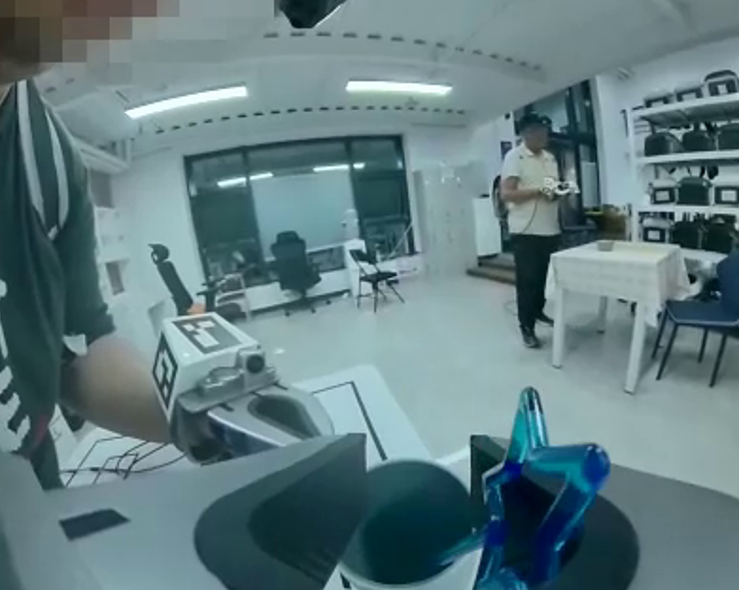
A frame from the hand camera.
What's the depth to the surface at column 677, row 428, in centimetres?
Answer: 81.2 cm
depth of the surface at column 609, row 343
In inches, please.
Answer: 65.9 in
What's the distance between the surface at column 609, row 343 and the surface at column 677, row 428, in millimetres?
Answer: 973 mm
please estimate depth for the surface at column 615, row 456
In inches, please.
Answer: 34.1 in
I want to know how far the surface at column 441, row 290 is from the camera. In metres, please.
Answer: 4.029 m
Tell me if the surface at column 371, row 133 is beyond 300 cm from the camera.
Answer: yes
